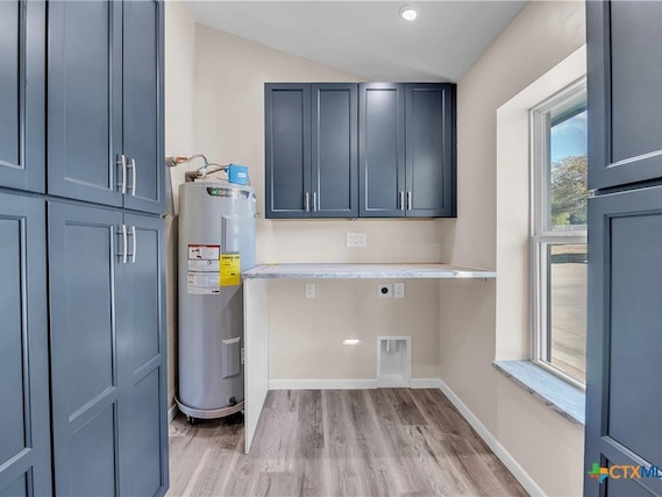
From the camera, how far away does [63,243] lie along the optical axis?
0.77 meters

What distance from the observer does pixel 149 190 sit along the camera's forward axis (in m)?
1.20

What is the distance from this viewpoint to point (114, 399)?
98 centimetres

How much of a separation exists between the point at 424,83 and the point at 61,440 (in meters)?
2.71

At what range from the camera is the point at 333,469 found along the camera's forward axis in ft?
5.43

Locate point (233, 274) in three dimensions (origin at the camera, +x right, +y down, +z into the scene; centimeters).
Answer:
(-65, 17, 200)

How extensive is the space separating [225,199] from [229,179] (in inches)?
8.0

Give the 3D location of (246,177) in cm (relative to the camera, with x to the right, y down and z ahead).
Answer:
(-61, -51, 216)

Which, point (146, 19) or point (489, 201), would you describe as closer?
point (146, 19)

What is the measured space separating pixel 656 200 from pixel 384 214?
5.54 ft

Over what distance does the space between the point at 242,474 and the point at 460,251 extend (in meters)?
1.98

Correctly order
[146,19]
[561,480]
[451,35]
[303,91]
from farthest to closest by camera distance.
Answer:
[303,91], [451,35], [561,480], [146,19]

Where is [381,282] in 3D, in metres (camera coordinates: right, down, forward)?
(0.41, 0.28, 2.60)

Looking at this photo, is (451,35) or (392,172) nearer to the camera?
(451,35)

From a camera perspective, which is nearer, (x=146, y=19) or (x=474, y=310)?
(x=146, y=19)

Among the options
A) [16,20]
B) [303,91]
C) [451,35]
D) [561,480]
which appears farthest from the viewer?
[303,91]

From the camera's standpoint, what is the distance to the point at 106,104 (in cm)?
94

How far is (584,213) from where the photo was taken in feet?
4.91

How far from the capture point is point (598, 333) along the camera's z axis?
798mm

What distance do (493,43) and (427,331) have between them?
2073 mm

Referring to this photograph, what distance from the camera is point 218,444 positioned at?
184 cm

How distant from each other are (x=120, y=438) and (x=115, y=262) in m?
0.60

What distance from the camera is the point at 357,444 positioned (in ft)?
6.13
